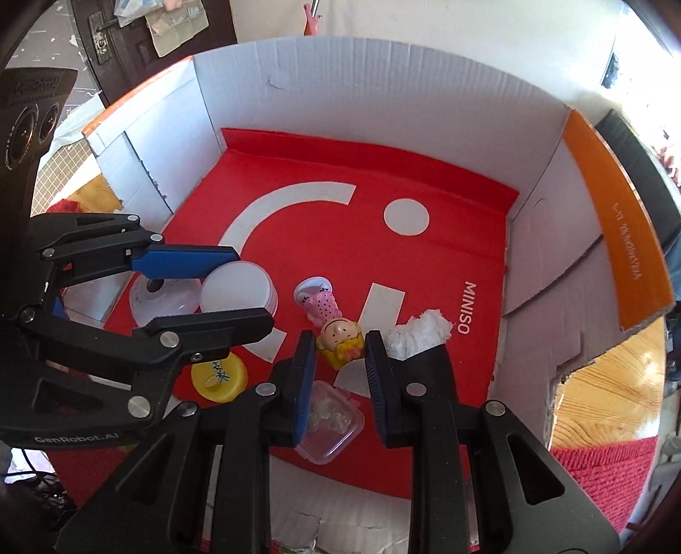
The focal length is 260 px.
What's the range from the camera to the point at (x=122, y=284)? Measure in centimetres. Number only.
15.6
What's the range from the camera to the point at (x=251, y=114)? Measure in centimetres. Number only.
18.2
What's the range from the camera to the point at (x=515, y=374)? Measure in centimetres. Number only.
10.9
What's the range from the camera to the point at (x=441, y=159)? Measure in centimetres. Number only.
16.3
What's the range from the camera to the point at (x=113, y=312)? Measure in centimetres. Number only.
14.5
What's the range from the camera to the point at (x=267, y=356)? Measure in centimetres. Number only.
13.5
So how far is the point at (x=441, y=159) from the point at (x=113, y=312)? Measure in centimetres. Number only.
26.9
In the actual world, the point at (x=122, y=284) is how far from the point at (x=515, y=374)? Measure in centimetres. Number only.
27.2
